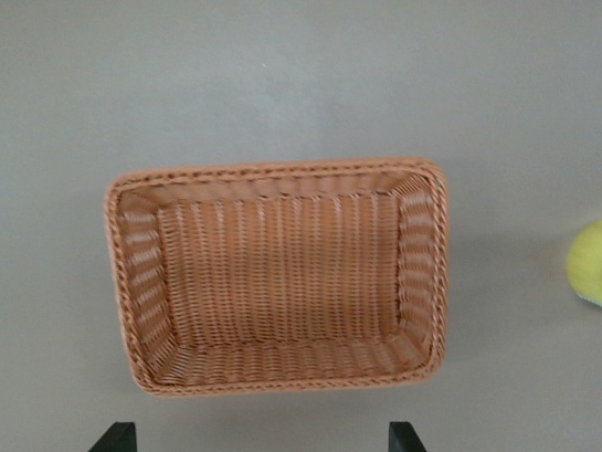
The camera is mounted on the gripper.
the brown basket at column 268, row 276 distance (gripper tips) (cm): 34.2
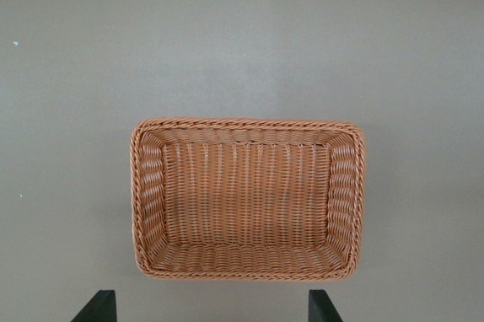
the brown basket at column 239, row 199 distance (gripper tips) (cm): 38.0
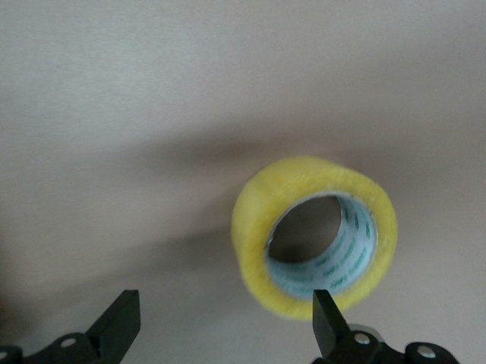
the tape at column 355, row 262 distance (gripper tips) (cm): 10.3
